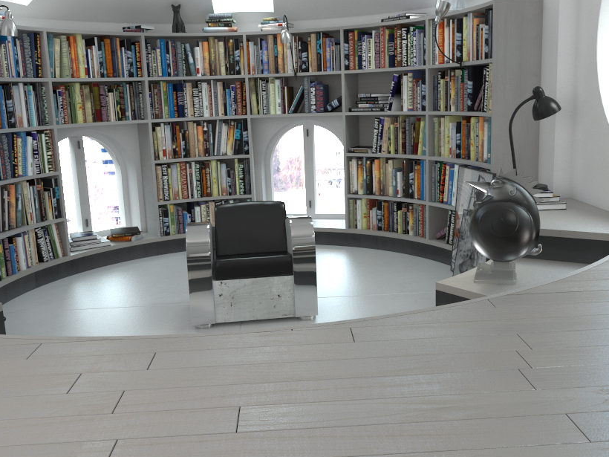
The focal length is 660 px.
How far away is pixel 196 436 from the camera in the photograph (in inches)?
60.1

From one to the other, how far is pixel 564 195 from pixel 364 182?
6.86 feet

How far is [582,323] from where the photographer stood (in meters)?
2.13

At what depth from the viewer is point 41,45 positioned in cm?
533

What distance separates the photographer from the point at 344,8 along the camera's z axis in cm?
616

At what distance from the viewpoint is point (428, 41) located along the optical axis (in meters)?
5.39

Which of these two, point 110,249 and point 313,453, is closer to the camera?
point 313,453

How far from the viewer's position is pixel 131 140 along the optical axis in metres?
6.36

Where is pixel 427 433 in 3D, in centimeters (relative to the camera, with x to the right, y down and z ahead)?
(28, 46, 149)

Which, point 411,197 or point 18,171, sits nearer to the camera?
point 18,171

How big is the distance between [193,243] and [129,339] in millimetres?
2023

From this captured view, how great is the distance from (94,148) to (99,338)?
23763 mm

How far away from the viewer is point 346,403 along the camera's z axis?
165 centimetres

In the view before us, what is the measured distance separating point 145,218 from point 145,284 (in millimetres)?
1340

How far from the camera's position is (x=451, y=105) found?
531cm

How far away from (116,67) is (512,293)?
4.51 meters

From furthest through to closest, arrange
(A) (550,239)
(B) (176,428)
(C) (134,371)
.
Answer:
(A) (550,239)
(C) (134,371)
(B) (176,428)

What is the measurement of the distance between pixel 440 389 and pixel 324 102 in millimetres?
4810

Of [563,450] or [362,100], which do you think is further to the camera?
[362,100]

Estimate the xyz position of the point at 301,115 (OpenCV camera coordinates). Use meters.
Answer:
(-0.02, -1.08, 6.27)

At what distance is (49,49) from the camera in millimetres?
5404

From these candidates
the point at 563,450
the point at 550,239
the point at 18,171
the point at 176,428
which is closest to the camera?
the point at 563,450

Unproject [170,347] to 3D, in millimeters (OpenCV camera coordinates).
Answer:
(-420, 373, 2079)
